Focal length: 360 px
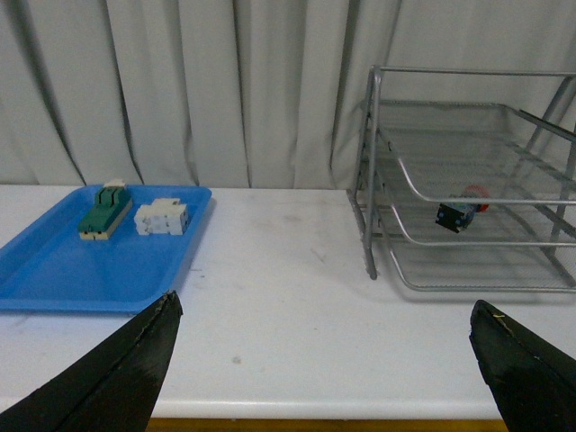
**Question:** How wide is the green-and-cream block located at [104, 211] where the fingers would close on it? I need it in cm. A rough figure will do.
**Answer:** Approximately 5 cm.

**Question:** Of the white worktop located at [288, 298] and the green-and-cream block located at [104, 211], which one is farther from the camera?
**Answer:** The more distant is the green-and-cream block.

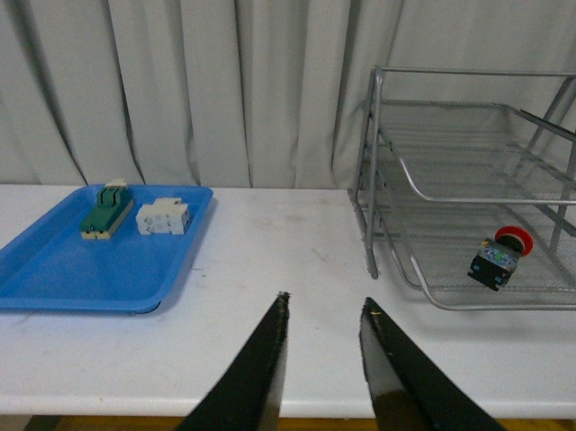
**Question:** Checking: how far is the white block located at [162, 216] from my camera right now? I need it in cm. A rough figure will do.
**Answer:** 58 cm from the camera.

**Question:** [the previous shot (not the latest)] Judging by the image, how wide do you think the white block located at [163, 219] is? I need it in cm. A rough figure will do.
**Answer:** Looks like 8 cm.

